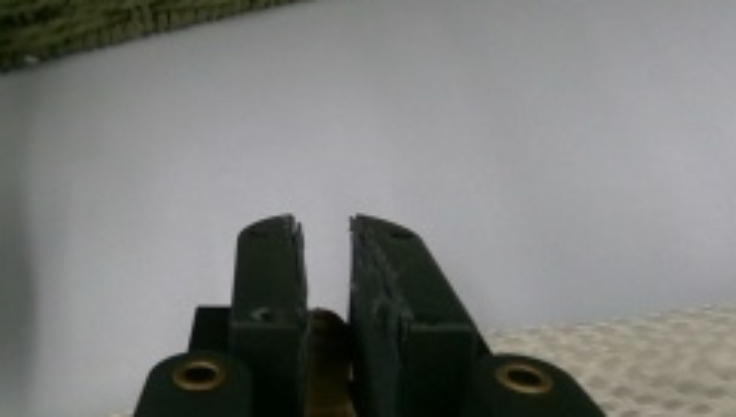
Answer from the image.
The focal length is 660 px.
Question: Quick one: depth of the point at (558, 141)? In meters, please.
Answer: approximately 0.166 m

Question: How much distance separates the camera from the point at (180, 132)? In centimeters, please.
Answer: approximately 16.4 cm

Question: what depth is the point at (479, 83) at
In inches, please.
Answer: approximately 6.9 in

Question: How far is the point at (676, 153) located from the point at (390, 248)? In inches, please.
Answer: approximately 4.0 in

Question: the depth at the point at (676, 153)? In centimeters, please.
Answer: approximately 16.5 cm

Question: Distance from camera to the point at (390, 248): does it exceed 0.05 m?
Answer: yep

